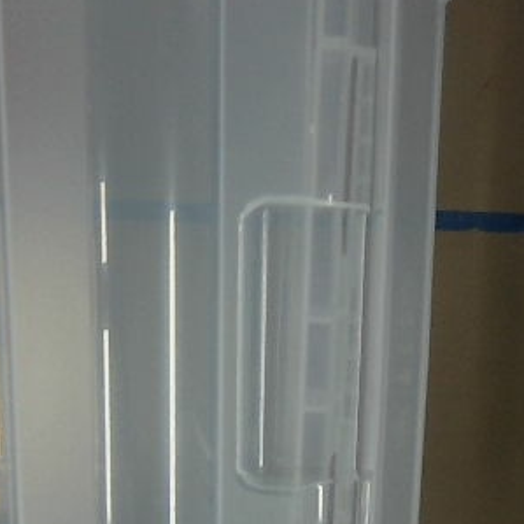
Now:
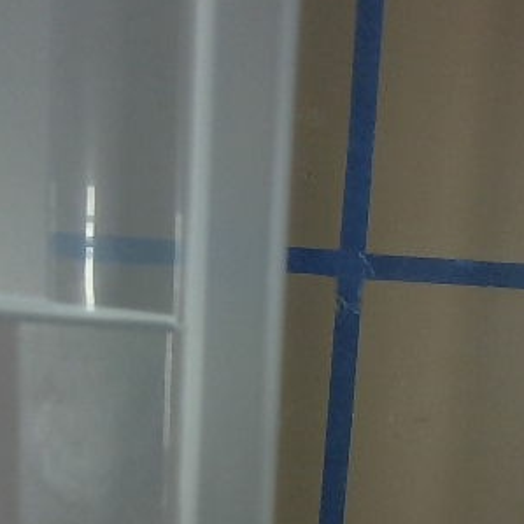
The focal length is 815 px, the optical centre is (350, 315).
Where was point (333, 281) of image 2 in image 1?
out of view
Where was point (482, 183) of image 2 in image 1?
out of view
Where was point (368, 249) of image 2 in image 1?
out of view
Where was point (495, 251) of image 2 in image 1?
out of view
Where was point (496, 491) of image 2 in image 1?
out of view
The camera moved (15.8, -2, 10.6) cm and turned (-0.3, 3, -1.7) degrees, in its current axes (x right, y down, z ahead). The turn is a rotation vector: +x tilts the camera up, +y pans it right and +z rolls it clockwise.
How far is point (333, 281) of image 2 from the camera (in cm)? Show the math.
In image 1: out of view, so can't triangulate
Depth ~ 31.7 cm
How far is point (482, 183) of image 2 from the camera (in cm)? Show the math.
In image 1: out of view, so can't triangulate
Depth ~ 31.3 cm
